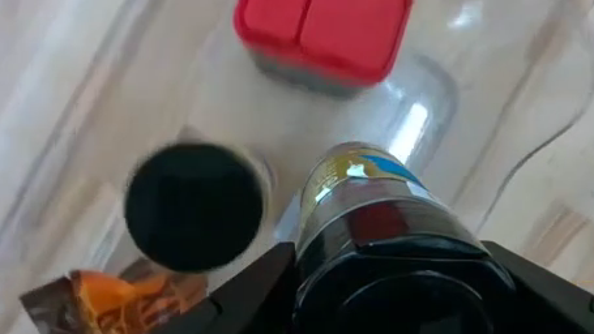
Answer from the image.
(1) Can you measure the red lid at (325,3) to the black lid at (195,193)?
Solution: Approximately 9 centimeters.
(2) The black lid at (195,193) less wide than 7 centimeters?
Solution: Yes.
